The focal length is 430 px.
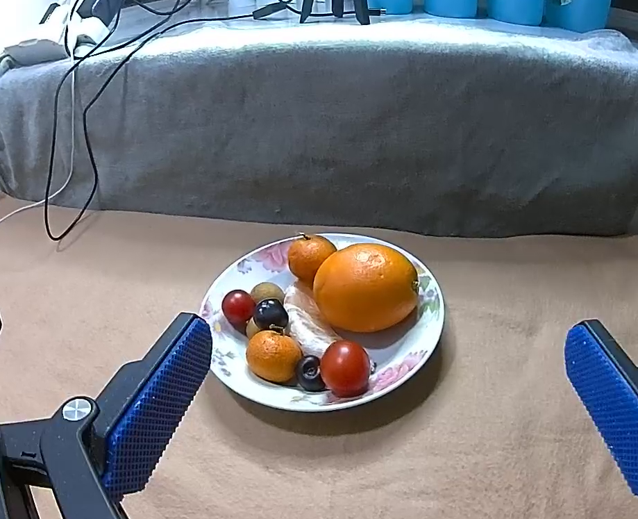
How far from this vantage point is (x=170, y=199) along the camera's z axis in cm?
46.4

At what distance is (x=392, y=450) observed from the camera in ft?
0.792

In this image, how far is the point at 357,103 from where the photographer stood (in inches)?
13.65

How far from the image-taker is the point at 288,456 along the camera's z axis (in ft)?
0.812

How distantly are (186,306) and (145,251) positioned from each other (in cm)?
10.5

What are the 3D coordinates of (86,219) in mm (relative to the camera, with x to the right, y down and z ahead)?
(-296, -39, 483)

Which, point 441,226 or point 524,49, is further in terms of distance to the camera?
point 441,226

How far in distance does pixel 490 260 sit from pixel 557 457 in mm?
200

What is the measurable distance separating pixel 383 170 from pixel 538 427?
25.6 cm

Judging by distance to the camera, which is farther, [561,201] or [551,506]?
[561,201]

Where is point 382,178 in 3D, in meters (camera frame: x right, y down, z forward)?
(0.058, -0.075, 0.388)

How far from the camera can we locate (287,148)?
0.389 meters

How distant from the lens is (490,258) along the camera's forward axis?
37.3cm

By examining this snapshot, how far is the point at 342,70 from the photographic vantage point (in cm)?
33.2

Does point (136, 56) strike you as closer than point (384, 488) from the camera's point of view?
No

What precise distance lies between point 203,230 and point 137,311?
0.127 meters

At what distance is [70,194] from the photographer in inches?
19.77

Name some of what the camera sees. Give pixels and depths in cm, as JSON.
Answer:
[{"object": "grey blanket", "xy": [348, 127], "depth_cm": 36.2}, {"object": "bench", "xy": [452, 488], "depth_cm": 21.4}]
